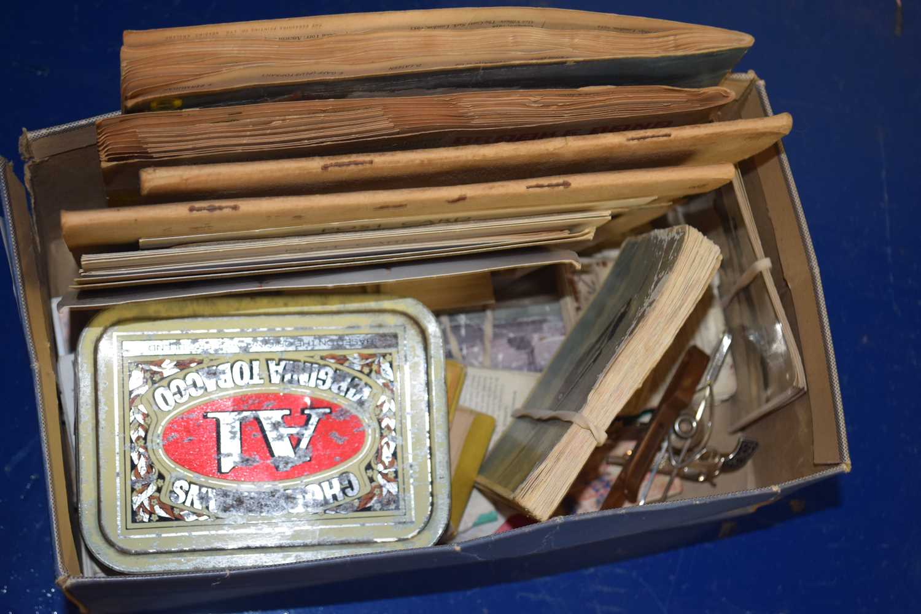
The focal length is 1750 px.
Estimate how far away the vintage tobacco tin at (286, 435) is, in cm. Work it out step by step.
Opposite edges: (75, 437), (450, 440)
Real size ~ 10.6 cm
Size in the image = sqrt((450 - 75)**2 + (440 - 437)**2) = 375 px
Depth = focal length * real size / size in the image = 1750 * 10.6 / 375 = 49.5 cm
